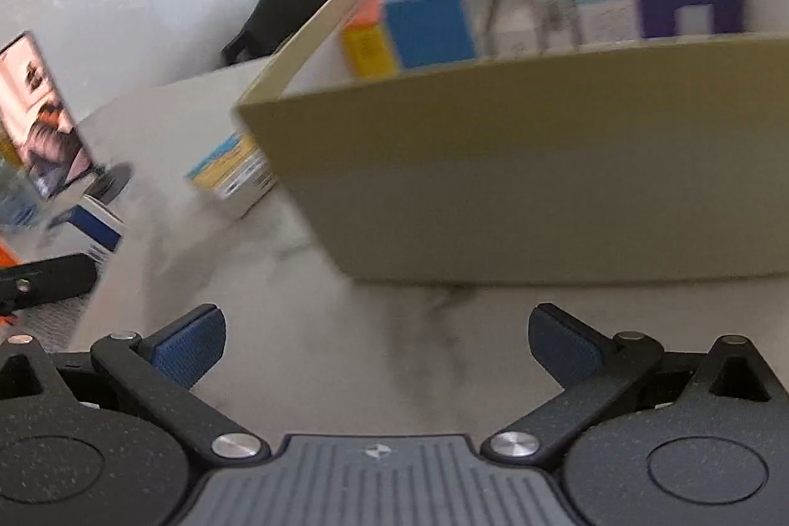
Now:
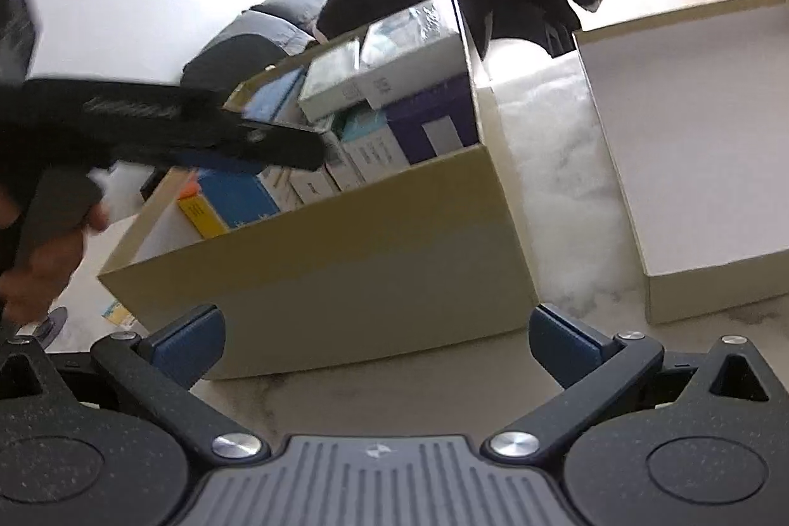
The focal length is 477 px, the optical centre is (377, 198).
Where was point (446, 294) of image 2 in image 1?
[757, 213]
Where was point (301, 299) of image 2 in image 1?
[583, 183]
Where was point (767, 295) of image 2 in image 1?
out of view
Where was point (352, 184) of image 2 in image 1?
[568, 57]
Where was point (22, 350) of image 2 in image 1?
on the gripper
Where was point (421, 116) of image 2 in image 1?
out of view
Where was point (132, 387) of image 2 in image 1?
on the gripper
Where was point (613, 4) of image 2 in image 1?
out of view
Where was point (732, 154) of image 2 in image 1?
out of view
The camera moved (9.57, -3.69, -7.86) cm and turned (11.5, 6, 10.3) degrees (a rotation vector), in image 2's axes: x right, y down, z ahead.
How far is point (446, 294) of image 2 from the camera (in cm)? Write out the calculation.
Match in image 1: (757, 213)
Lens distortion: too large to triangulate
Depth by eye ≈ 22.7 cm
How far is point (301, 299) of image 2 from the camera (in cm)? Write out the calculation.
Match in image 1: (583, 183)
Lens distortion: too large to triangulate
Depth by eye ≈ 24.0 cm
